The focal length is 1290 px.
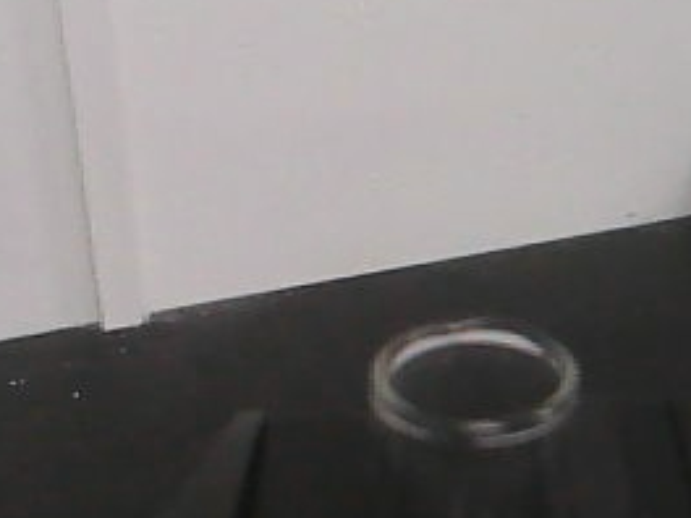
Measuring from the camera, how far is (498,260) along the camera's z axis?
2.812 ft

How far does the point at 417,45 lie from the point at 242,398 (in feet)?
0.809

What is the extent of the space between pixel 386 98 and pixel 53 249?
0.219 m

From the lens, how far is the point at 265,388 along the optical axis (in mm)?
721

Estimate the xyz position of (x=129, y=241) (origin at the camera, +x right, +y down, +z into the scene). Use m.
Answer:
(-0.128, -0.011, 0.789)

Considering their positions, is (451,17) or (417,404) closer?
(417,404)

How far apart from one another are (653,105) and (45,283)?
1.353 ft

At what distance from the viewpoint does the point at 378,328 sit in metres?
0.781

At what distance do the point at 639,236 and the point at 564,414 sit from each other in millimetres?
805

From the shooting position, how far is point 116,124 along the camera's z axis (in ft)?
2.493

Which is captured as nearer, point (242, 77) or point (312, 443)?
point (312, 443)

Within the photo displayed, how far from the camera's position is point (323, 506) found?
104 mm

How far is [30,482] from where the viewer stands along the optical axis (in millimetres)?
651

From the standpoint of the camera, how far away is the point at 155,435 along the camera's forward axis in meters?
0.683

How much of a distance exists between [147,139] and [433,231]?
0.655 feet

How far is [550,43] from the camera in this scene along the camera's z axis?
32.54 inches

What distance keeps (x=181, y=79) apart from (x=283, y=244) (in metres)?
0.127

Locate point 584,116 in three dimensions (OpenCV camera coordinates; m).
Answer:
(0.161, -0.096, 0.855)

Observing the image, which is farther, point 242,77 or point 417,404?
point 242,77

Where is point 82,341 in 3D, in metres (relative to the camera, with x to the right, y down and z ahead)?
(-0.154, 0.048, 0.784)

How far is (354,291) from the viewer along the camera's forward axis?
826 mm
